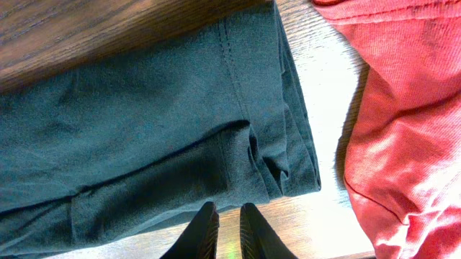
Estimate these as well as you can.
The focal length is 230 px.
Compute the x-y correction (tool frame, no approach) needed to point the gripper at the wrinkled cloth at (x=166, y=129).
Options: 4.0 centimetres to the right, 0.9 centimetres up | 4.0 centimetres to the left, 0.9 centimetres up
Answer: 4.0 centimetres to the left, 0.9 centimetres up
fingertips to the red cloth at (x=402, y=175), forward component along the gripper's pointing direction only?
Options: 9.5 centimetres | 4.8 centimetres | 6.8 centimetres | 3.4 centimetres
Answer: 4.8 centimetres
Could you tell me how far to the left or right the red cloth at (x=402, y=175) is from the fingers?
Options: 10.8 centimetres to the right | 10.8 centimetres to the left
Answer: 10.8 centimetres to the right
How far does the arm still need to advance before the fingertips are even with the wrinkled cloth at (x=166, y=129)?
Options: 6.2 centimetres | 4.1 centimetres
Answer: 6.2 centimetres
